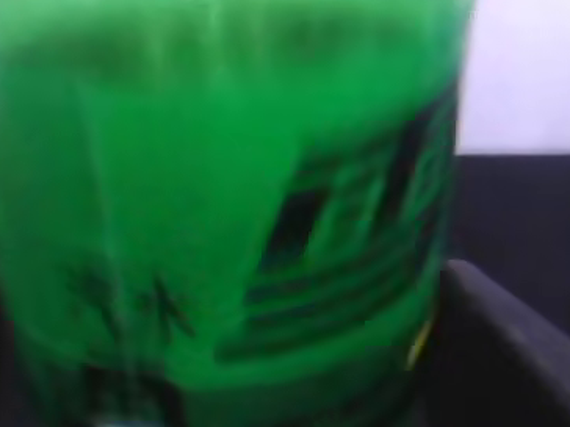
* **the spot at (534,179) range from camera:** 14.6 inches.
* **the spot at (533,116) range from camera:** 15.7 inches.
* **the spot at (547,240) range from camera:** 13.2 inches.
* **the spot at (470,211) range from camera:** 13.8 inches.
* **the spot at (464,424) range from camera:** 4.2 inches.
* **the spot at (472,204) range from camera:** 14.0 inches.
